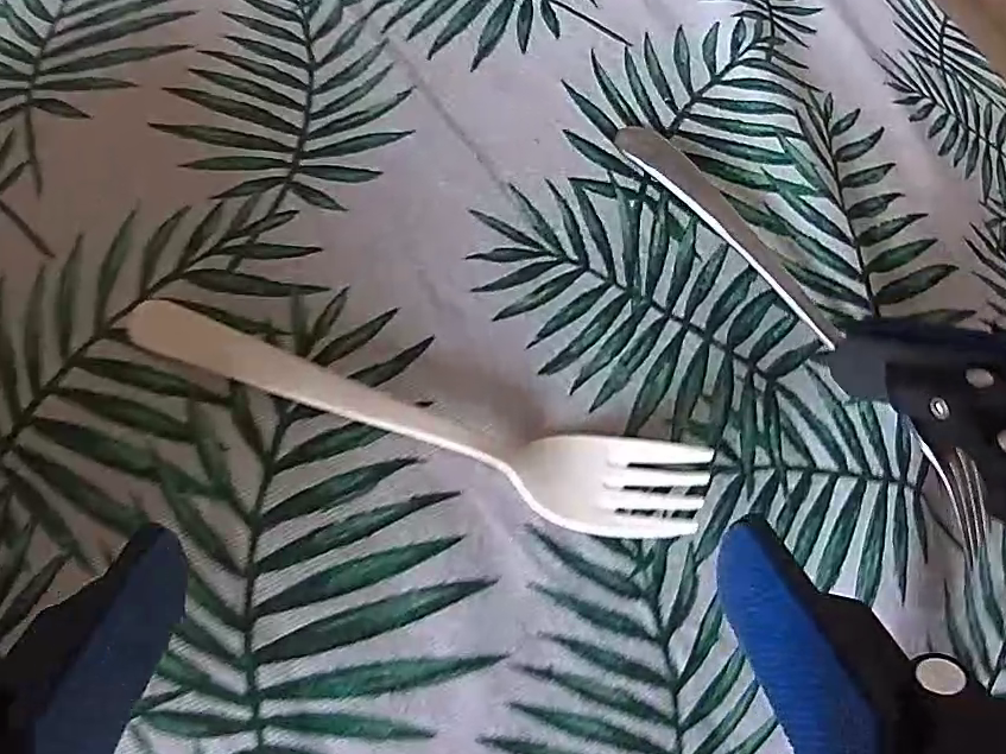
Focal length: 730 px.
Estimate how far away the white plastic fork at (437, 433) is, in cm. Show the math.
Physical span ~ 13.6 cm
Edges: (196, 367), (702, 507)
Span in the image = sqrt((702 - 196)**2 + (507 - 367)**2) = 525 px
Depth = focal length * physical span / span in the image = 730 * 13.6 / 525 = 18.9 cm
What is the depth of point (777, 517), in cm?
17.9
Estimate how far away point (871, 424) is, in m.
0.193
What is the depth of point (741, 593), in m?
0.111
